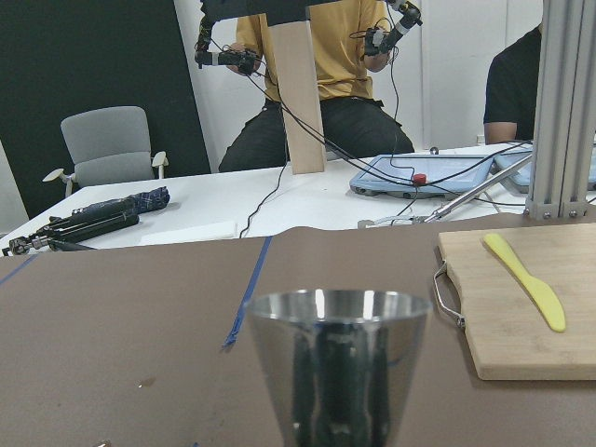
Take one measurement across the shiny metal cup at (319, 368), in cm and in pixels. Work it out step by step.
Physical size ≈ 7.6 cm
Edges: (264, 368), (413, 368)
Apparent size = 413 - 264 = 149 px
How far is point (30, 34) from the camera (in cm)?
221.2
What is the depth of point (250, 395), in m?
0.377
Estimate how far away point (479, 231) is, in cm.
54.1
